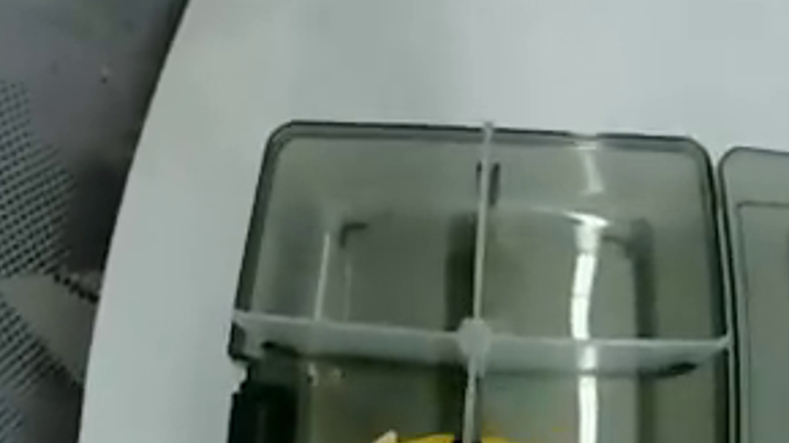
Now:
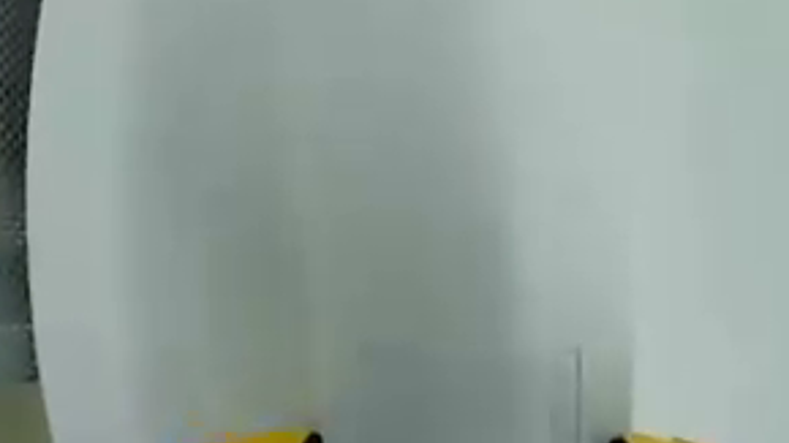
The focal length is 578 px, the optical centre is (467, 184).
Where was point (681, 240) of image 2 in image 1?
out of view
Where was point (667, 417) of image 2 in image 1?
out of view
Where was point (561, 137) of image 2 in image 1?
out of view
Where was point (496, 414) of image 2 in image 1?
out of view
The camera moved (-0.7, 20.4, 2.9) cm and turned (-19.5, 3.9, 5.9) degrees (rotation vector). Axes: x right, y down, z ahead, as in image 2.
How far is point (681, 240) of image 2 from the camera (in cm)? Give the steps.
In image 1: out of view, so can't triangulate
Estimated depth ~ 12.1 cm
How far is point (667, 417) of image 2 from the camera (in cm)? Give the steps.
In image 1: out of view, so can't triangulate
Estimated depth ~ 11.8 cm
